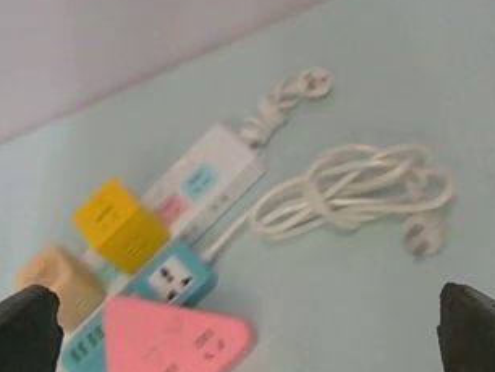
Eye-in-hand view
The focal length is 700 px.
If you convert top-origin pixel y to y-up coordinates using y' = height - y, which has the larger y', the pink triangular power strip or the block near (122, 230)? Answer: the block
Once the photo is flipped top to bottom, which side of the frame holds the block near (122, 230), right or left? Answer: left
Suppose a robot must pull the block near (122, 230), not push it, so it ends up further off-centre in the image. Which side of the block near (122, 230) should the gripper hold, right or left? Answer: left
